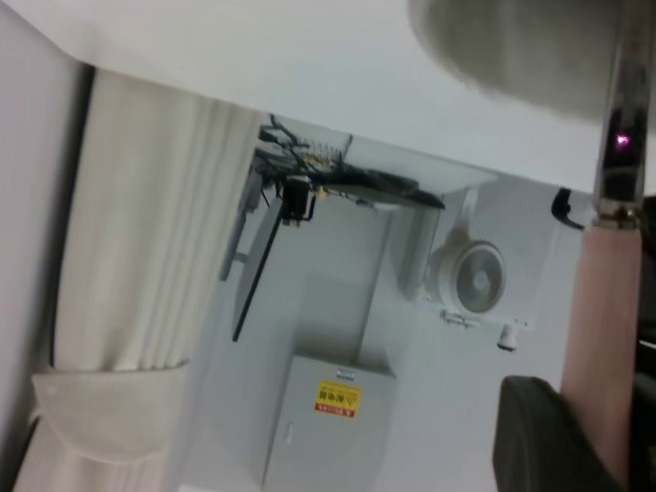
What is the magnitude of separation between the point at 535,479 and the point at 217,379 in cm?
301.2

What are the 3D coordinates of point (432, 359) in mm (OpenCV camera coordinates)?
(501, 545, 3070)

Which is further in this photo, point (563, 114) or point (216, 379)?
point (216, 379)

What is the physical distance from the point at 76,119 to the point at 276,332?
2346 millimetres

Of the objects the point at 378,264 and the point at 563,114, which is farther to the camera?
the point at 378,264

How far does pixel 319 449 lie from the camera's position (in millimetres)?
3005

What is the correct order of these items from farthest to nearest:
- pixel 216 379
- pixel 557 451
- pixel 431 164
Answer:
pixel 216 379, pixel 431 164, pixel 557 451

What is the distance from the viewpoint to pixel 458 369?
3.079 m

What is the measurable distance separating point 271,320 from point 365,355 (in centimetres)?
47.5

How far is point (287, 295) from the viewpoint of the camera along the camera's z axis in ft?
9.864

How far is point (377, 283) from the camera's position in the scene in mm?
3034

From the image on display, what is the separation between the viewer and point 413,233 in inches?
118.81

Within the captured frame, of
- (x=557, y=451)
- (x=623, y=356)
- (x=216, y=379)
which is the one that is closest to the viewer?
(x=557, y=451)

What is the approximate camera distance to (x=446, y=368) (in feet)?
10.089

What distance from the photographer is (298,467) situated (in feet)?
9.846

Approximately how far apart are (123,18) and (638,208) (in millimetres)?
441

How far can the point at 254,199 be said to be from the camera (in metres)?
2.126

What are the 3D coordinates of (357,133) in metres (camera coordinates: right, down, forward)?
(0.030, -0.118, 0.673)

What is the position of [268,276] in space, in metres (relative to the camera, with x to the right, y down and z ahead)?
(-0.279, 0.143, 2.991)

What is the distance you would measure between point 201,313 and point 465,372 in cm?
246.4

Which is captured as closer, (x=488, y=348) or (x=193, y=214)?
(x=193, y=214)

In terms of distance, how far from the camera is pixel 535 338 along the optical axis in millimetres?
3095

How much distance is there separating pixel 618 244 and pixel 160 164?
637 mm
